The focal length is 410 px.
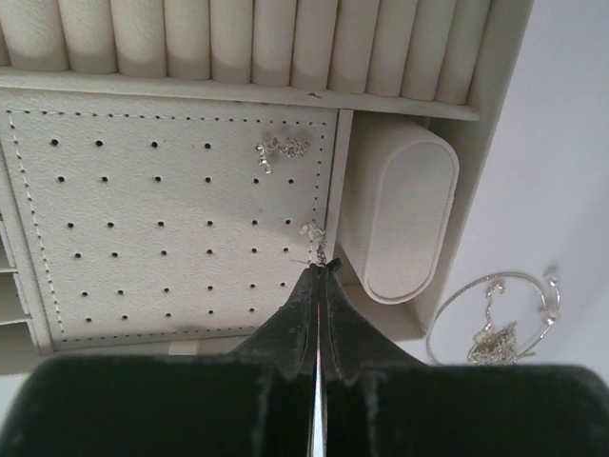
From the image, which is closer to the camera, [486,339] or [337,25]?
[337,25]

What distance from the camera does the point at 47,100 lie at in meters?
0.12

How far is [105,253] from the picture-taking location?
0.15m

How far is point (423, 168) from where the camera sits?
14.3cm

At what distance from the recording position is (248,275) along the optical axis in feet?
0.53

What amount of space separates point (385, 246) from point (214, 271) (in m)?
0.07

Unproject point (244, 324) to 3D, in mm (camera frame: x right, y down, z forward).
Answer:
(-25, 40, 173)

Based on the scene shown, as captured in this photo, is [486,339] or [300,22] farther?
[486,339]

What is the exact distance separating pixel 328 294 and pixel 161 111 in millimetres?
75

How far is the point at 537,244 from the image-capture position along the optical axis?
291mm

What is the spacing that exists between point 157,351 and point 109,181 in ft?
0.23

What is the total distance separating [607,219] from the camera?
0.29 meters

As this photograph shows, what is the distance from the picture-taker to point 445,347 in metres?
0.33

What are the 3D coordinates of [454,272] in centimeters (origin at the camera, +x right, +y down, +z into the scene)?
(10.7, 3.2, 28.9)

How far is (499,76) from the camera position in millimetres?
136

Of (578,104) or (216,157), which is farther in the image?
(578,104)

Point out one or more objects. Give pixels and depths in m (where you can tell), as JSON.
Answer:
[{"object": "perforated panel", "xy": [135, 219], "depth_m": 0.142}, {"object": "ring rolls", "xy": [202, 38]}, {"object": "small silver earring", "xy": [322, 252], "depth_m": 0.162}, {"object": "oval cushion", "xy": [396, 213], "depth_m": 0.150}]

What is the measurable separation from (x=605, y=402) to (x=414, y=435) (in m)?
0.01
